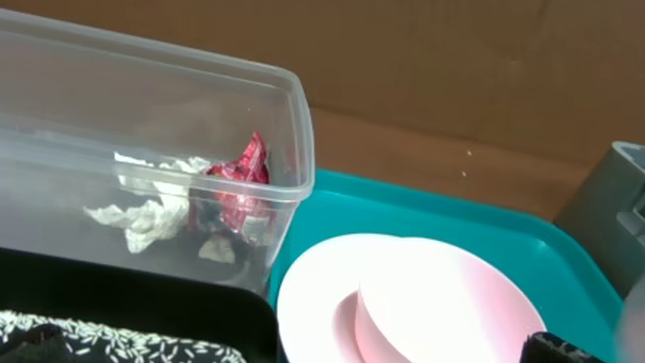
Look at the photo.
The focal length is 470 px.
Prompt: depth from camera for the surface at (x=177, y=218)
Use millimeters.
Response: About 262 millimeters.

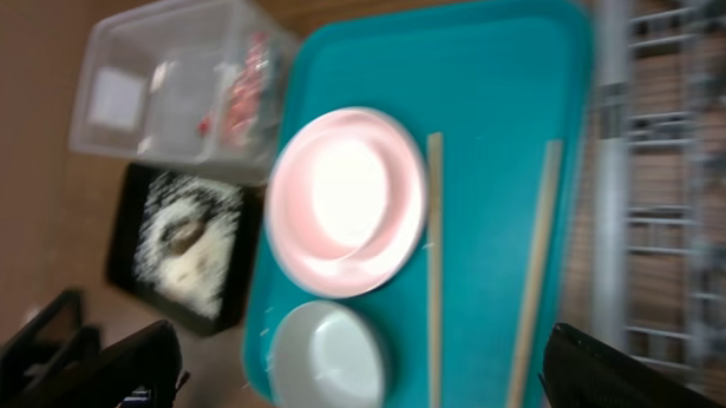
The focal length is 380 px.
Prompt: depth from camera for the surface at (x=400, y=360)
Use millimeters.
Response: About 345 millimeters.

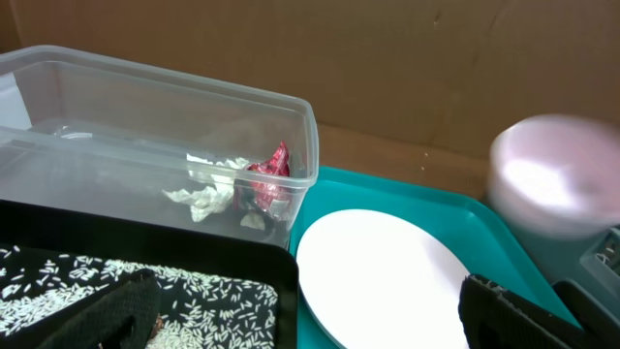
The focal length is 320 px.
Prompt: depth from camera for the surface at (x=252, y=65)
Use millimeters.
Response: About 565 millimeters.

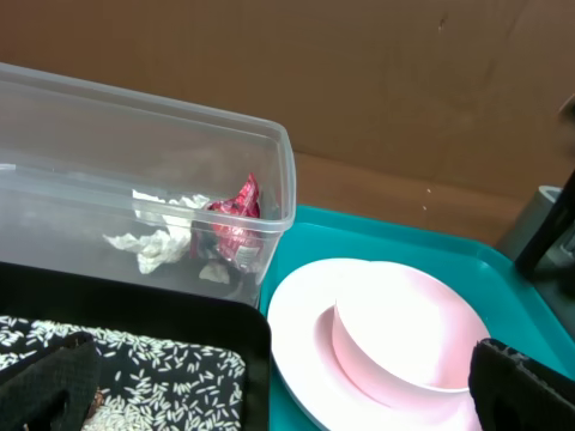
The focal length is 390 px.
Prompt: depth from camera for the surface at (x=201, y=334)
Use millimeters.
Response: About 276 millimeters.

